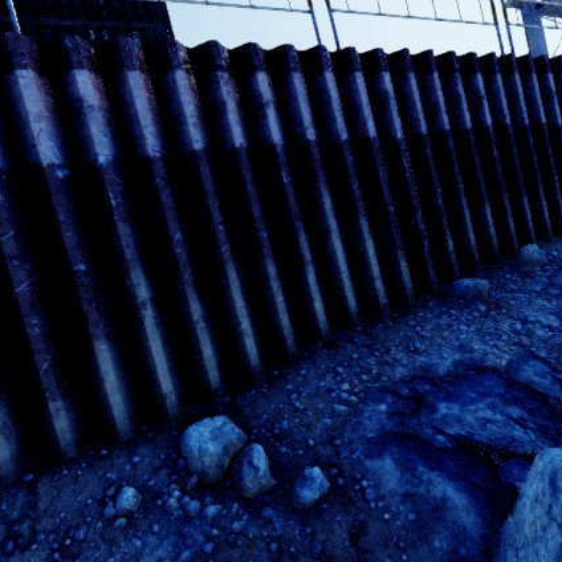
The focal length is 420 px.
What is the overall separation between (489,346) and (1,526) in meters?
5.05

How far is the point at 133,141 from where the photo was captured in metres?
4.65

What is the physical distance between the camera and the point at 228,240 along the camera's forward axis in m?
4.89

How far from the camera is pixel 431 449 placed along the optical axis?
11.8 ft

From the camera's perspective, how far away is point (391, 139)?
618 cm

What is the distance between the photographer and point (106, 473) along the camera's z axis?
380 cm

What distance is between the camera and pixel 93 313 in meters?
4.19

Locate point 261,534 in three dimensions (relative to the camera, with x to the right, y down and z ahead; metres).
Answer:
(-0.15, 2.02, 3.25)

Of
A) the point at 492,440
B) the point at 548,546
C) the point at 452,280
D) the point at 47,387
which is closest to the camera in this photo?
the point at 548,546

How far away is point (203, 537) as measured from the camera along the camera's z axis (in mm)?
3281

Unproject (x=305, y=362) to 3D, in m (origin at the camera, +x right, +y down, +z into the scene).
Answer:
(0.30, 0.97, 4.94)

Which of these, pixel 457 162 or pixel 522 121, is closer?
pixel 457 162

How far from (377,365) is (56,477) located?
3.36m

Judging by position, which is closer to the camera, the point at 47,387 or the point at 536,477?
the point at 536,477

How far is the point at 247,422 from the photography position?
14.0ft

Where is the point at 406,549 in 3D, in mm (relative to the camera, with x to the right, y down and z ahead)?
(921, 1974, 2959)

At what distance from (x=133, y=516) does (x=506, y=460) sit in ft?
10.5

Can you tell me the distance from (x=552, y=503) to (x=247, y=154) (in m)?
4.39

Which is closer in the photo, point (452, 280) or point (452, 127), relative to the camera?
point (452, 280)

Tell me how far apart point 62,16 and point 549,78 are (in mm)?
9748

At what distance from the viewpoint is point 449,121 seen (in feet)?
22.5

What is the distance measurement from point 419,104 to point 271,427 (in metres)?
5.13

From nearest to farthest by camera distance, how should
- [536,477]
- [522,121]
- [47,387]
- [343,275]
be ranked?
[536,477] < [47,387] < [343,275] < [522,121]
